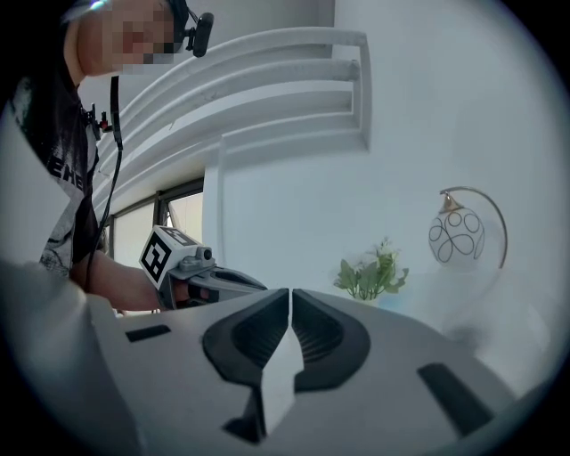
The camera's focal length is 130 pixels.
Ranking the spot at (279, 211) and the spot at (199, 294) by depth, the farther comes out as the spot at (279, 211).
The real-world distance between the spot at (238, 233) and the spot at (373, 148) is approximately 91.1 centimetres.
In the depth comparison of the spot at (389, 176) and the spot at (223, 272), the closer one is the spot at (223, 272).
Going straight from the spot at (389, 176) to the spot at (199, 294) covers 91.5 centimetres.
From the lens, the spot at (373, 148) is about 63.1 centimetres away.
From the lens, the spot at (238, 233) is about 71.9 centimetres away.
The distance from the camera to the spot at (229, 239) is 72.0 centimetres.
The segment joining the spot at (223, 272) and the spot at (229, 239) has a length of 57.1 centimetres.
